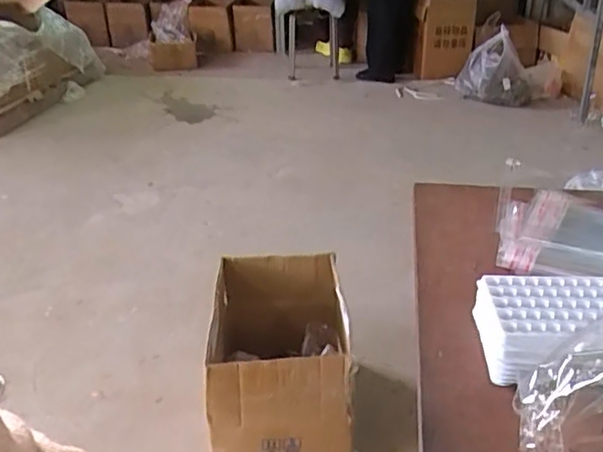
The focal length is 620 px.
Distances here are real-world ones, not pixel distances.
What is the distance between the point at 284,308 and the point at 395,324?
39.4 cm

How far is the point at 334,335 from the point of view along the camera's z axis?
1197mm

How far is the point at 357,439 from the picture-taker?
1350mm

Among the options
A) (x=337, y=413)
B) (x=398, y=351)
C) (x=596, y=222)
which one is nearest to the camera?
(x=596, y=222)

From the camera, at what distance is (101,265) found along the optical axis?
2111 millimetres

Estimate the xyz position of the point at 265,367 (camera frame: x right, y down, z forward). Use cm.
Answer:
(-6.4, 25.5, 113.0)

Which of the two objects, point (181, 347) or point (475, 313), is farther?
point (181, 347)

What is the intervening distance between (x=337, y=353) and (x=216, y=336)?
0.32 m

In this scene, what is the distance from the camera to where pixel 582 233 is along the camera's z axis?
684 mm

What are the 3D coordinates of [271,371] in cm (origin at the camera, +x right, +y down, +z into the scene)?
(-5.2, 26.4, 112.7)

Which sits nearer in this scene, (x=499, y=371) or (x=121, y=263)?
(x=499, y=371)

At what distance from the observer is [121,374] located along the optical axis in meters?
1.65

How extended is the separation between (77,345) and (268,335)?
1.960 feet

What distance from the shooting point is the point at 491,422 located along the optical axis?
45.3cm

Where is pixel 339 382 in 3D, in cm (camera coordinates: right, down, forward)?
(7.0, 28.5, 112.2)

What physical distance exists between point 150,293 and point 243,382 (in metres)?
0.85

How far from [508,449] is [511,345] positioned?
0.08m

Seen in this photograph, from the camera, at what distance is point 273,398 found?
111.4 centimetres

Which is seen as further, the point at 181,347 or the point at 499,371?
the point at 181,347

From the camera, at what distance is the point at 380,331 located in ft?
5.59

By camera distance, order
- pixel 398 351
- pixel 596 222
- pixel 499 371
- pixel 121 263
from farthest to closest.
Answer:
1. pixel 121 263
2. pixel 398 351
3. pixel 596 222
4. pixel 499 371

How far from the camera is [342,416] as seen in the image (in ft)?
3.70

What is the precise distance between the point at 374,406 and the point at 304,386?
1.198 ft
